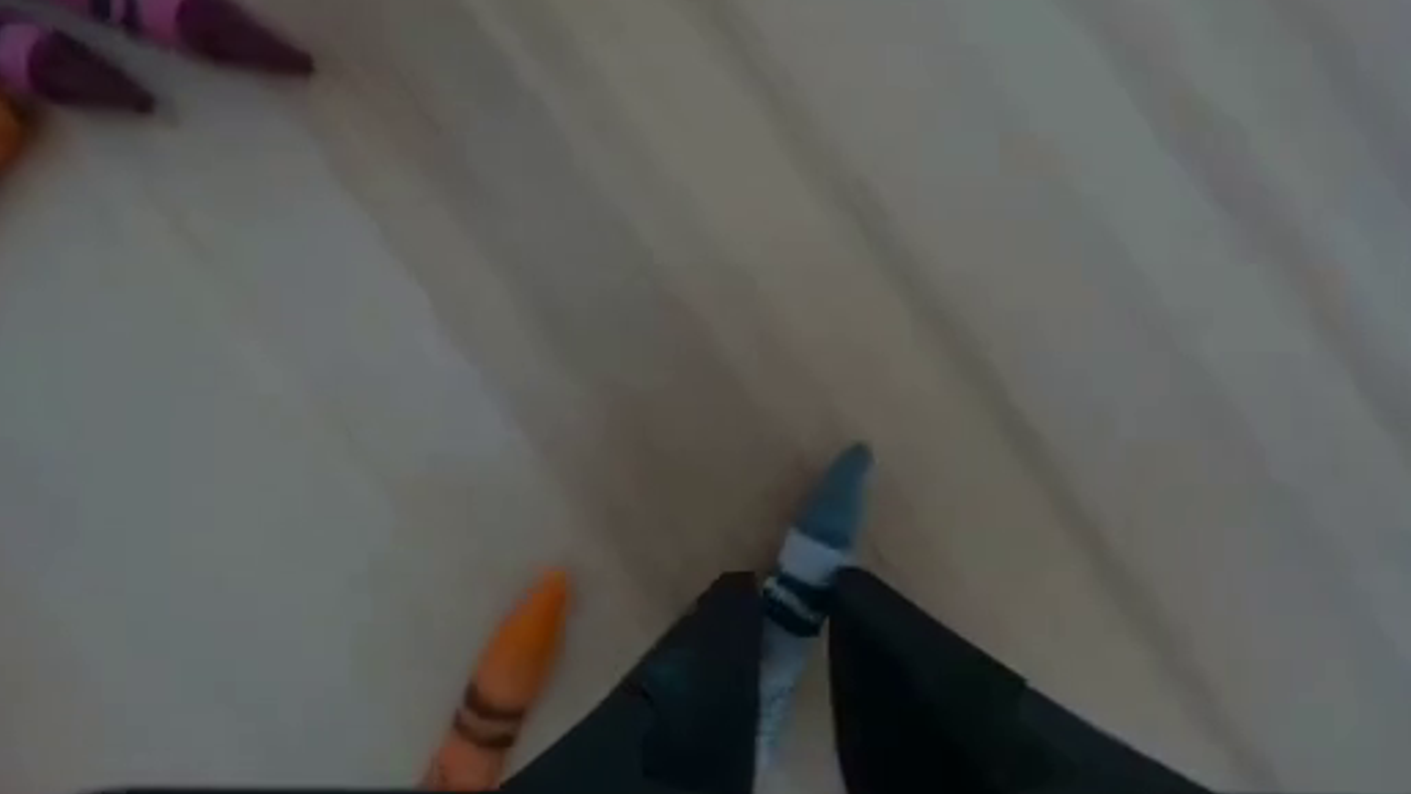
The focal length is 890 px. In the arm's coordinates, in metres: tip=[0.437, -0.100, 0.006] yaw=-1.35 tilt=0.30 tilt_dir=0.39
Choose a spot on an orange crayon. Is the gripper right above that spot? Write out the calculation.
Orange crayon: at (500, 682)
Where the gripper would land: (792, 591)
Offset right in the image ≈ -0.039 m
Offset up in the image ≈ -0.012 m
Image right, in the arm's axes = (cos(yaw), sin(yaw)) = (cos(-1.35), sin(-1.35)) = (0.219, -0.976)
Image up, in the arm's axes = (-sin(yaw), cos(yaw)) = (0.976, 0.219)
Move = offset right × image right + offset up × image up = -0.039 × (0.219, -0.976) + (-0.012) × (0.976, 0.219) = (-0.020, 0.035) m
Goal = tip + move = (0.437, -0.100) + (-0.020, 0.035) = (0.417, -0.065) m
Length of the move = √((-0.020)² + 0.035²) = 0.040 m
Lined up (within 0.02 m)? 0.040 ≥ 0.02, so no
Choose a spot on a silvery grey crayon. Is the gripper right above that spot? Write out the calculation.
Silvery grey crayon: at (813, 539)
Where the gripper would land: (792, 591)
Offset right in the image ≈ 0.002 m
Offset up in the image ≈ 0.008 m
Image right, in the arm's axes = (cos(yaw), sin(yaw)) = (cos(-1.35), sin(-1.35)) = (0.219, -0.976)
Image up, in the arm's axes = (-sin(yaw), cos(yaw)) = (0.976, 0.219)
Move = offset right × image right + offset up × image up = 0.002 × (0.219, -0.976) + 0.008 × (0.976, 0.219) = (0.008, 0.000) m
Goal = tip + move = (0.437, -0.100) + (0.008, 0.000) = (0.445, -0.100) m
Length of the move = √(0.008² + 0.000²) = 0.008 m
Lined up (within 0.02 m)? 0.008 < 0.02, so yes
